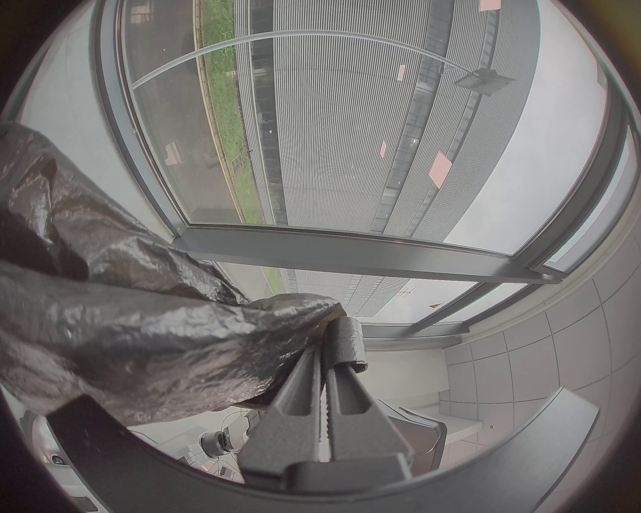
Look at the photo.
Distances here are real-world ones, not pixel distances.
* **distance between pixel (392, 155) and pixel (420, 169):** 4.5 inches
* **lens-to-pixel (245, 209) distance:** 27.1 inches
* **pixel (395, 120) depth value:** 15.0 inches
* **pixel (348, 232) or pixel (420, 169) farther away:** pixel (348, 232)
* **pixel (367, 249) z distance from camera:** 28.1 inches
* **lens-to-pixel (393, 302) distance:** 53.1 inches
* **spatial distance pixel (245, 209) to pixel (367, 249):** 21.3 inches
